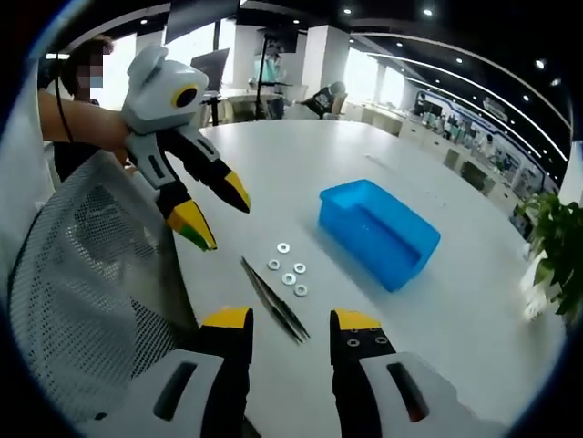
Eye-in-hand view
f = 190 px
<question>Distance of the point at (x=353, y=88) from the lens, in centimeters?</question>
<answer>360.2 centimeters.</answer>
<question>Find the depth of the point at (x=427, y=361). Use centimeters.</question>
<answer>The camera is 13.7 centimeters from the point at (x=427, y=361).</answer>
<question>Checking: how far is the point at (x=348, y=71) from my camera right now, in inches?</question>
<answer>About 129.3 inches.</answer>
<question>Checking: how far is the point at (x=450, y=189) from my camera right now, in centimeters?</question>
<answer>It's roughly 52.6 centimeters from the lens.</answer>
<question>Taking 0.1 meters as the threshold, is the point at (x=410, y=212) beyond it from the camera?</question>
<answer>Yes.</answer>
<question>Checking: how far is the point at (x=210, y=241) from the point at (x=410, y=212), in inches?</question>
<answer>Just about 11.1 inches.</answer>
